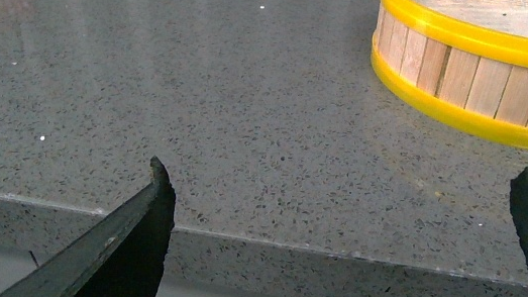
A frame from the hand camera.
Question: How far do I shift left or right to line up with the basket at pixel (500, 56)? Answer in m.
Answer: Right 0.100 m.

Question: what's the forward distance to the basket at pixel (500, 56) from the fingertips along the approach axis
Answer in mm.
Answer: 128 mm.

